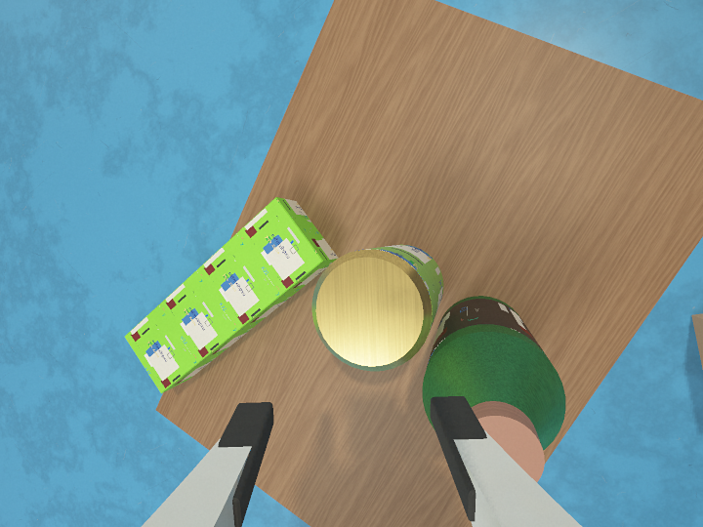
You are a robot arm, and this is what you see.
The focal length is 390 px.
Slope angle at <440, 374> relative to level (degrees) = 59
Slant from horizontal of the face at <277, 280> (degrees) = 0
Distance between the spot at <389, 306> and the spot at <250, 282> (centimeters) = 15.4
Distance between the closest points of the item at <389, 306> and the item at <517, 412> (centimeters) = 0.7
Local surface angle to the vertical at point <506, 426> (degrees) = 90
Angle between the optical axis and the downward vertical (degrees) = 17
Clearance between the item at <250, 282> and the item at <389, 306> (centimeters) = 2.6
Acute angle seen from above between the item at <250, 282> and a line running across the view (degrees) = 38
